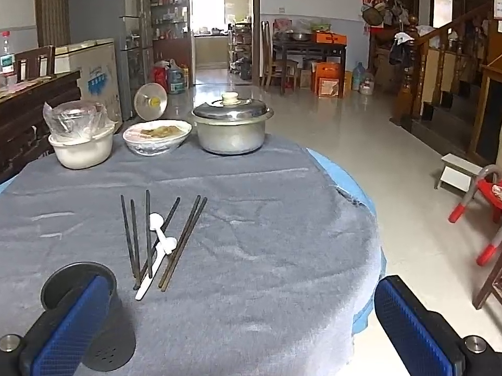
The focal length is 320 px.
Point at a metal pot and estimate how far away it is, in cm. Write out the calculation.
Location: (232, 123)
Endpoints: (193, 112), (264, 136)
Size in the image = sqrt((264 - 193)^2 + (136 - 112)^2) = 75 px
Real size: about 19.0 cm
Depth = focal length * real size / size in the image = 320 * 19.0 / 75 = 81.1 cm
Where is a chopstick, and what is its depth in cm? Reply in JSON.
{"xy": [195, 215], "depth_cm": 56.7}
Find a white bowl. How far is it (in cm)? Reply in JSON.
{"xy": [76, 156], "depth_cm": 71.9}
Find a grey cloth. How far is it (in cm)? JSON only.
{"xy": [249, 325], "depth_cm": 35.5}
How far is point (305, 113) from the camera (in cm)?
340.8
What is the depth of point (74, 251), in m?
0.47
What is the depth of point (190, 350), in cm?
32.1
